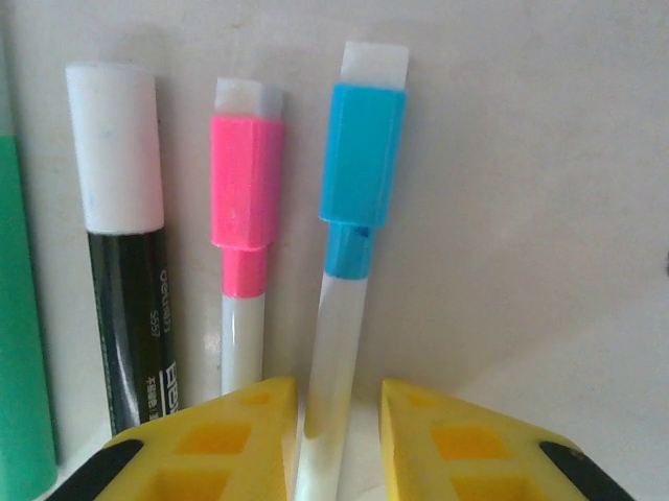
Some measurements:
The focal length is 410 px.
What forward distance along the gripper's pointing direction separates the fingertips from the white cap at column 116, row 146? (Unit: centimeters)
~0.8 centimeters
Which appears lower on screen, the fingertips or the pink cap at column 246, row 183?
the fingertips
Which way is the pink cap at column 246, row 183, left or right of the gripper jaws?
left
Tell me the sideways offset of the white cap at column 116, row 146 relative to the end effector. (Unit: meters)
left by 0.042 meters
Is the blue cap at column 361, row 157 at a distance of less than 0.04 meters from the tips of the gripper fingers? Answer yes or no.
no
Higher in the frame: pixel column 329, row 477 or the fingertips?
the fingertips
